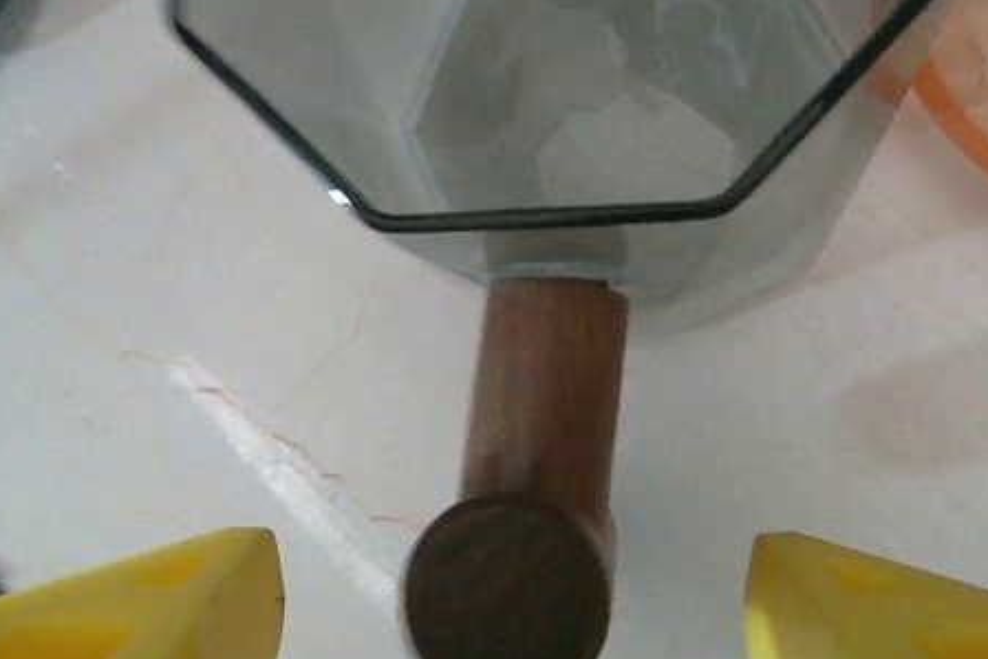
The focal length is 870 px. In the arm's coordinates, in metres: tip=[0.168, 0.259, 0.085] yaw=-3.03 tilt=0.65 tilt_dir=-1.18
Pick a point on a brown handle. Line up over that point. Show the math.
Brown handle: at (512, 565)
Going straight down, the gripper lands at: (513, 572)
Offset right in the image ~ 0.004 m
Offset up in the image ~ 0.005 m
Image right, in the arm's axes = (cos(yaw), sin(yaw)) = (cos(-3.03), sin(-3.03)) = (-0.994, -0.111)
Image up, in the arm's axes = (-sin(yaw), cos(yaw)) = (0.111, -0.994)
Move = offset right * image right + offset up * image up = 0.004 * (-0.994, -0.111) + 0.005 * (0.111, -0.994) = (-0.003, -0.005) m
Goal = tip + move = (0.168, 0.259) + (-0.003, -0.005) = (0.165, 0.254) m
Distance to move = sqrt((-0.003)**2 + (-0.005)**2) = 0.006 m
Lined up to begin with (within 0.02 m)? 0.006 < 0.02, so yes
